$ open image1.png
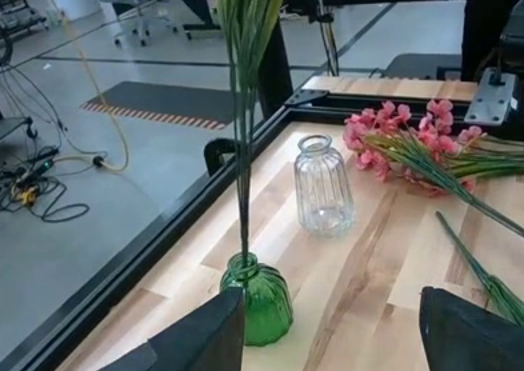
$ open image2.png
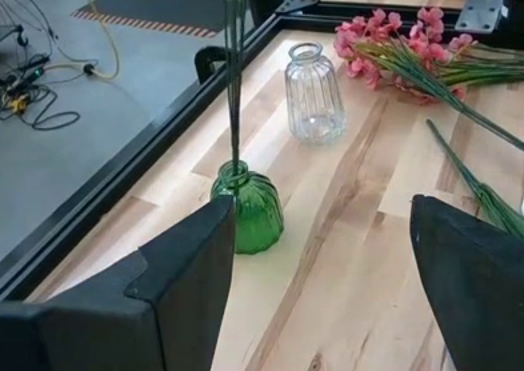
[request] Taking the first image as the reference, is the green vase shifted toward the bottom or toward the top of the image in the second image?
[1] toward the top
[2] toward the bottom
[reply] 1
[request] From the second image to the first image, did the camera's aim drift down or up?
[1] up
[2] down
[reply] 1
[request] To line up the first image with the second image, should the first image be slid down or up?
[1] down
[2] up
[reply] 2
